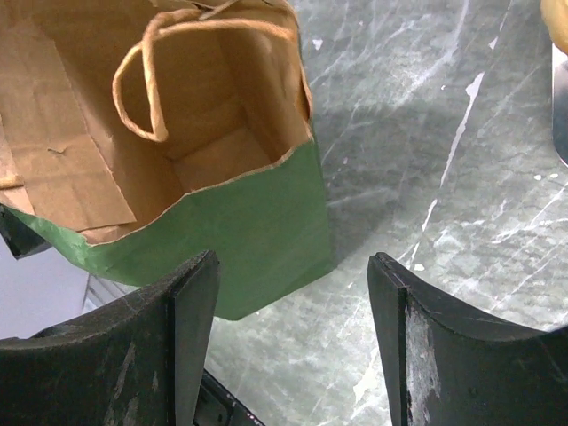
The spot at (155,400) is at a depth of 0.089 metres.
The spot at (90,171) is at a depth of 0.216 metres.
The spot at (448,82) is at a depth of 0.329 metres.
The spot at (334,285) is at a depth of 0.400 metres.
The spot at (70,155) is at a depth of 0.217 metres.
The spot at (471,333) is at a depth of 0.065 metres.
